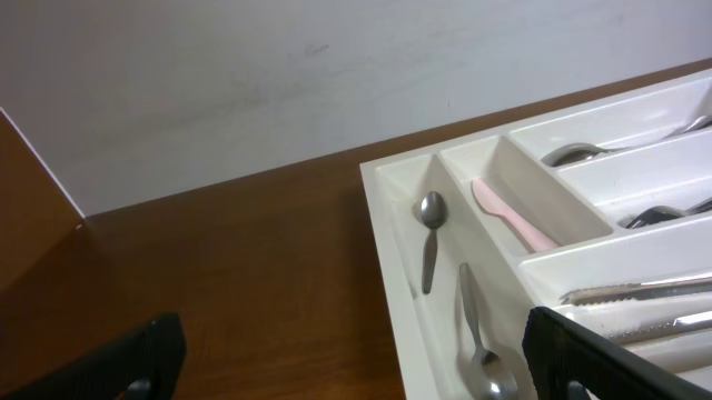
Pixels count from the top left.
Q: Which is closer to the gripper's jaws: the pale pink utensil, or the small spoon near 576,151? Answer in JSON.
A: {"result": "pale pink utensil"}
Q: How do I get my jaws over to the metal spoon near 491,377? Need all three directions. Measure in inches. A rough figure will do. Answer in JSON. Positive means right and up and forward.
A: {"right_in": 4, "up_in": -5, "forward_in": 4}
